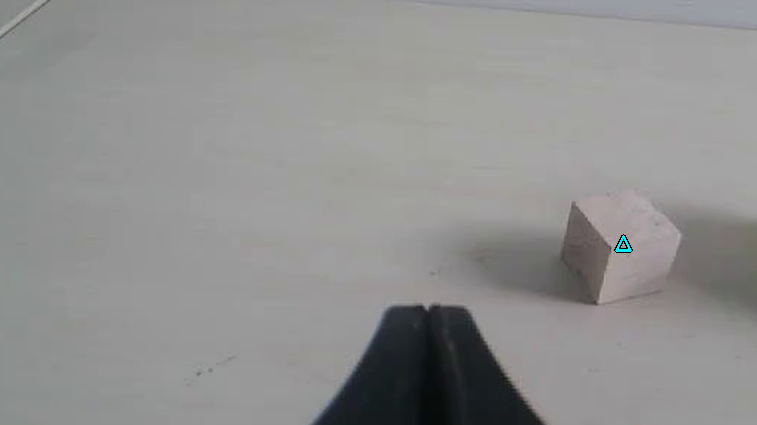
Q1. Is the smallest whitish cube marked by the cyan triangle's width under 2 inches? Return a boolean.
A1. False

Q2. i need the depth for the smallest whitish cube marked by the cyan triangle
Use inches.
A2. 13.7 inches.

